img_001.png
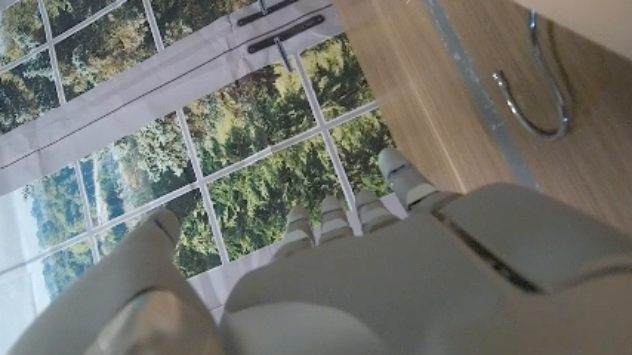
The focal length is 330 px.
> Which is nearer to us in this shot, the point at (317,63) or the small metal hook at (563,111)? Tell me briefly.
It looks like the small metal hook at (563,111) is nearer.
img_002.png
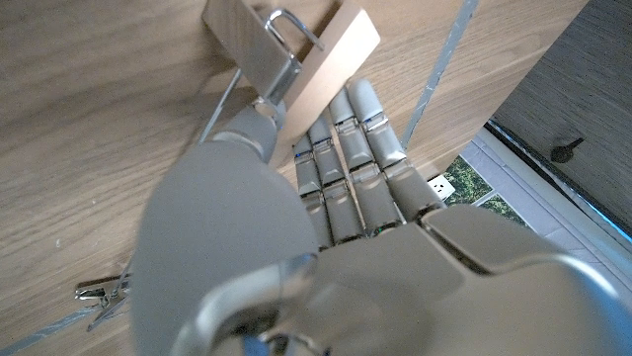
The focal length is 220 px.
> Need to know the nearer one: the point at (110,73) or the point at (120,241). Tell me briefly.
The point at (110,73) is in front.
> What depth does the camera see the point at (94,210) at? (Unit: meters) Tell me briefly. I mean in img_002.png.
Maybe 0.123 metres.
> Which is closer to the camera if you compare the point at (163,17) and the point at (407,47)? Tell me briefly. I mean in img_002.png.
The point at (163,17) is closer.
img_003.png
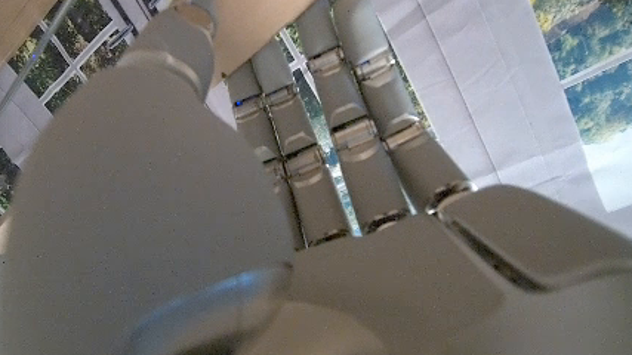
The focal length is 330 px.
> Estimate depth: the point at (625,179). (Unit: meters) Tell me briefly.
Approximately 0.509 metres.
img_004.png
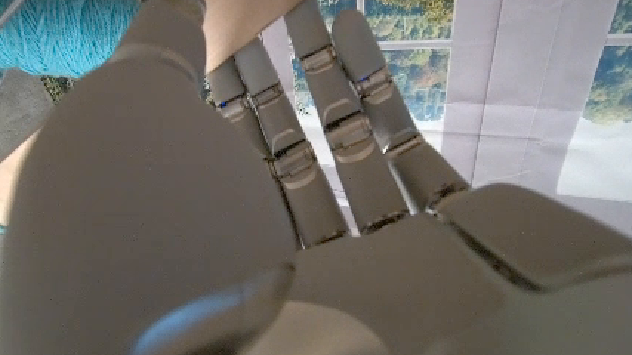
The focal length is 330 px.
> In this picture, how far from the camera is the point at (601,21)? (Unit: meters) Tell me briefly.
About 0.393 metres.
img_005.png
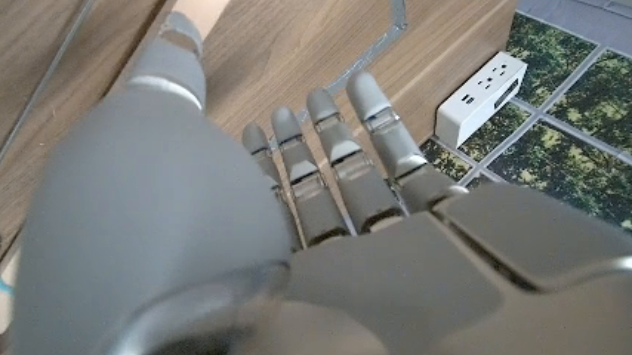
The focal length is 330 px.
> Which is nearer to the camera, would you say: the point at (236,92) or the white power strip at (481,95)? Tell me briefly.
The point at (236,92) sits closer.
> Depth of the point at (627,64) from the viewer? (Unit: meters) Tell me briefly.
It's roughly 0.558 metres from the lens.
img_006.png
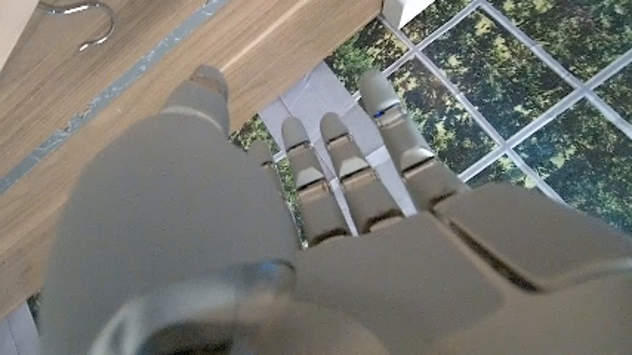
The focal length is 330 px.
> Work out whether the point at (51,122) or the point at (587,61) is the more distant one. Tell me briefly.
The point at (587,61) is further.
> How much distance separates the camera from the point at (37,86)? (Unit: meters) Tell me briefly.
Its depth is about 0.261 metres.
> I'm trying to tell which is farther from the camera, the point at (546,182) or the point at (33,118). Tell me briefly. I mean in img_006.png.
the point at (546,182)
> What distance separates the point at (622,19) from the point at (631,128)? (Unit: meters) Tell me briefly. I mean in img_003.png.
Somewhere around 0.131 metres.
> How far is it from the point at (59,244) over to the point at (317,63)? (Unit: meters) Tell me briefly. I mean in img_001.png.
I'd say 0.492 metres.
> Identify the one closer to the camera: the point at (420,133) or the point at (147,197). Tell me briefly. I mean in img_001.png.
The point at (420,133) is in front.
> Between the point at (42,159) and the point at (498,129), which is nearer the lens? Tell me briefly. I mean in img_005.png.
The nearer one is the point at (42,159).
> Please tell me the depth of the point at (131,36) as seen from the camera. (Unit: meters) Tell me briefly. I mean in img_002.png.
That's 0.082 metres.
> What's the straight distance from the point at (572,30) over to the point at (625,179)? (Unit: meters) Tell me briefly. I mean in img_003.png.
That's roughly 0.215 metres.
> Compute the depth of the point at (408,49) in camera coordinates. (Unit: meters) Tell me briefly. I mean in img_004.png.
It's 0.470 metres away.
